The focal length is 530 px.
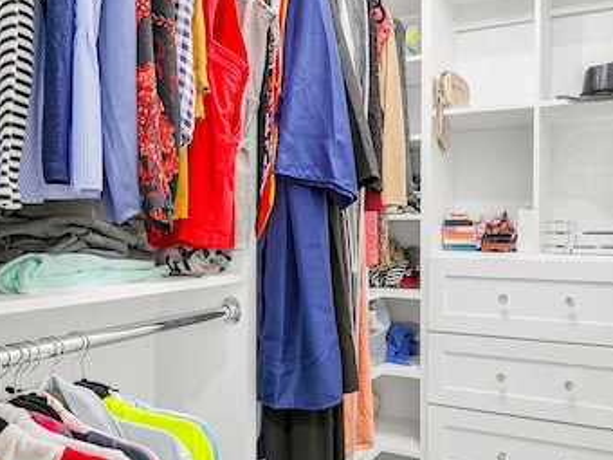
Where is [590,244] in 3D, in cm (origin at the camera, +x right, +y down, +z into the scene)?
(107, 5, 186)

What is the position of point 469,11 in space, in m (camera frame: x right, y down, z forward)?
(0.69, -0.92, 2.17)

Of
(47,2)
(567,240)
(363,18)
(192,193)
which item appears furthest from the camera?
(567,240)

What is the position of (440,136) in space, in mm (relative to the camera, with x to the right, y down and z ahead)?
(508, -350, 1935)

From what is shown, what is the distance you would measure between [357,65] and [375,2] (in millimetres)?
273

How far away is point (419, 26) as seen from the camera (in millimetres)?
2220

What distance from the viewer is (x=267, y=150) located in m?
1.20

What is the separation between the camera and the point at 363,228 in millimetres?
1541

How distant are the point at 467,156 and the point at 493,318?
756 mm

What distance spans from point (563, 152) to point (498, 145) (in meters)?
0.26

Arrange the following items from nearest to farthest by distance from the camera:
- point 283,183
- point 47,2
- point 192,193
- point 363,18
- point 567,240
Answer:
1. point 47,2
2. point 192,193
3. point 283,183
4. point 363,18
5. point 567,240

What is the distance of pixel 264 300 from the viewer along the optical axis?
4.22 feet

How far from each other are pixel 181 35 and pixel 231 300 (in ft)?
1.97

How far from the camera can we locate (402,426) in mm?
2198

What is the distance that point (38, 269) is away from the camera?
2.86ft

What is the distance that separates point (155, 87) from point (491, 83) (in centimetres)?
170

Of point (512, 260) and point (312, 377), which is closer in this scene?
point (312, 377)

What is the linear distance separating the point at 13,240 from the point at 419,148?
62.8 inches

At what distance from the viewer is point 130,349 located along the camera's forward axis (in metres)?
1.36

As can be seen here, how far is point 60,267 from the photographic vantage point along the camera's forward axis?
90cm

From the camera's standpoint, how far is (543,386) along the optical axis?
1.63 metres

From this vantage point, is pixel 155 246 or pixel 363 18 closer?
pixel 155 246
